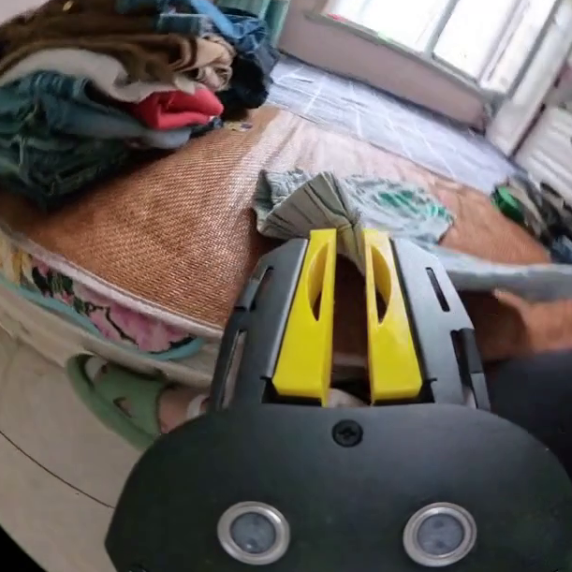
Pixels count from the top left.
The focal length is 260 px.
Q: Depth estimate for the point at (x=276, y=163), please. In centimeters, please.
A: Around 137.2 centimeters
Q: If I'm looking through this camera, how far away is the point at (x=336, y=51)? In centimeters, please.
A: Around 431.2 centimeters
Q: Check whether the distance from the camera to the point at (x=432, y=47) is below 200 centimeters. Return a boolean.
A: False
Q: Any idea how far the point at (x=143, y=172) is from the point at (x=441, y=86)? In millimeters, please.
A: Around 6761 millimeters
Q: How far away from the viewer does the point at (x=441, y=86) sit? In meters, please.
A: Around 4.257 meters
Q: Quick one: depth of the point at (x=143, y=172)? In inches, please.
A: Around 38.7 inches
